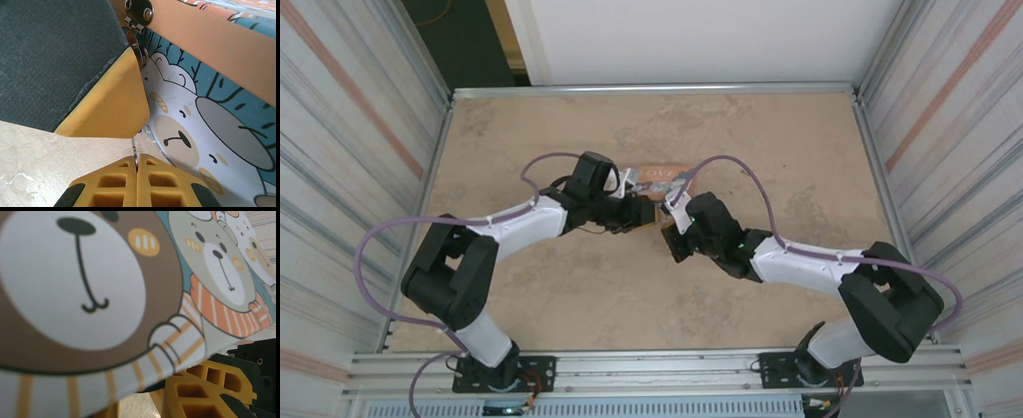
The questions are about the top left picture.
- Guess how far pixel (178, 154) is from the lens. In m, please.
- 0.082 meters.
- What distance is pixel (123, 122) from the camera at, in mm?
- 71 millimeters.
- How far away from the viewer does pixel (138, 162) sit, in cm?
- 8.1 centimeters.
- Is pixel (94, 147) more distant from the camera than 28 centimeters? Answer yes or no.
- No.
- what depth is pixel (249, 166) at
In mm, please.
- 52 millimeters.
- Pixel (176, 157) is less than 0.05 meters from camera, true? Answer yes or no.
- No.
